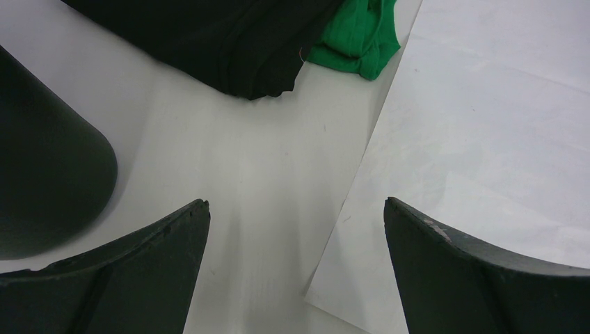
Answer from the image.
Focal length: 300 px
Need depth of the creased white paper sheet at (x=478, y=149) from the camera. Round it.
~23 cm.
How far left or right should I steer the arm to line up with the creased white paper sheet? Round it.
Right by 14 cm.
